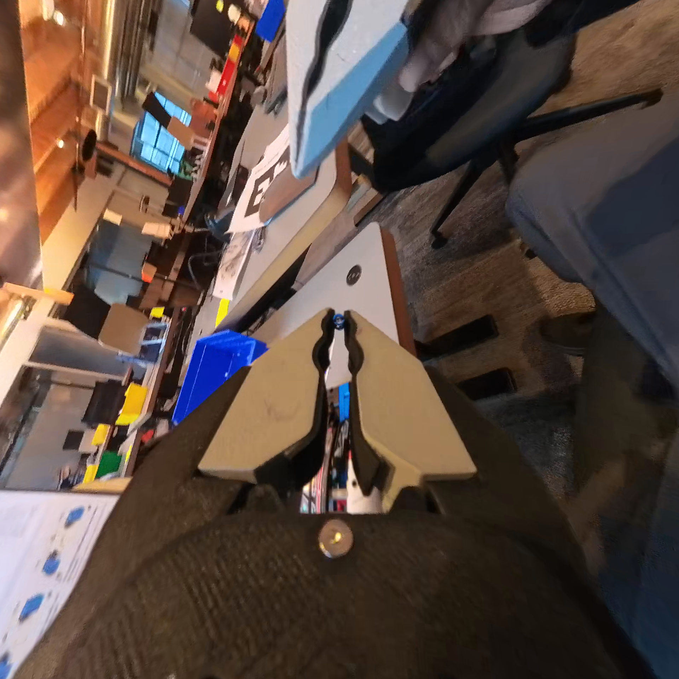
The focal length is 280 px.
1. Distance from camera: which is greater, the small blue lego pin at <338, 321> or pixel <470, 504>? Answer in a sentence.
Seen from the camera, of the small blue lego pin at <338, 321> and pixel <470, 504> the further one is the small blue lego pin at <338, 321>.
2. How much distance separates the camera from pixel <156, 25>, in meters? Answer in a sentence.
The estimated depth of pixel <156, 25> from the camera is 4.788 meters.
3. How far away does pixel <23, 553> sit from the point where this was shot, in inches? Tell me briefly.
Pixel <23, 553> sits 20.8 inches from the camera.
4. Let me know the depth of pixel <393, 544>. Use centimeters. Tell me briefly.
The distance from the camera to pixel <393, 544> is 4.9 centimeters.
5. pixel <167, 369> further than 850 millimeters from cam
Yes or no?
yes
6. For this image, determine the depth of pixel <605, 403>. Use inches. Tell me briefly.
Along the camera's viewing axis, pixel <605, 403> is 11.9 inches out.
